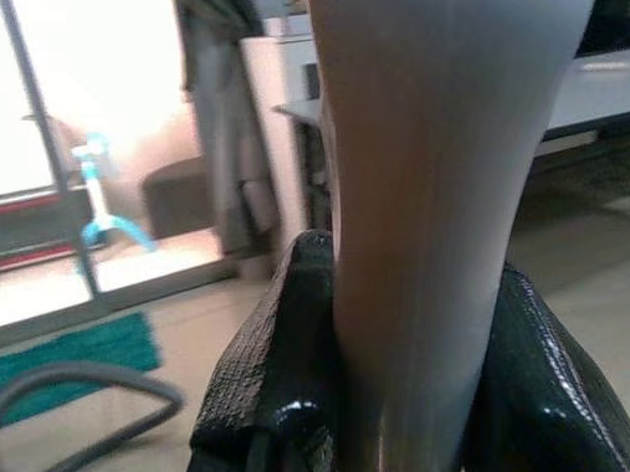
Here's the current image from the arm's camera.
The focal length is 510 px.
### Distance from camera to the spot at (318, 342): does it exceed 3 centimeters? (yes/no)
yes

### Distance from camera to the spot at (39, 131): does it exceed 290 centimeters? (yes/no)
no

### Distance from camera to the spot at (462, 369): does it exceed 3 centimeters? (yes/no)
yes

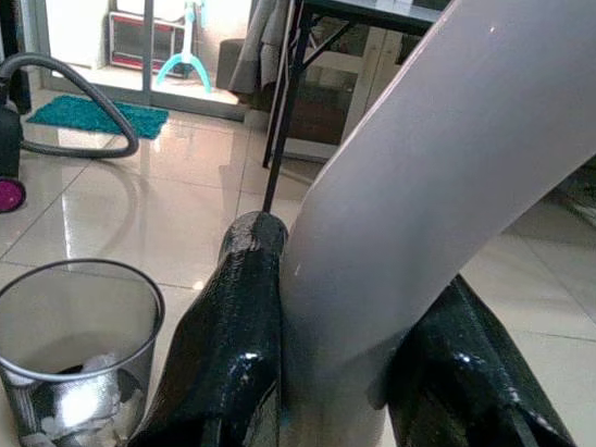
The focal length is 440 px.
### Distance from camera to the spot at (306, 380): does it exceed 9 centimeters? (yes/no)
no

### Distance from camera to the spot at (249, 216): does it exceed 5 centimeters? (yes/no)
yes

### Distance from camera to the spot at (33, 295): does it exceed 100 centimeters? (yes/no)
no

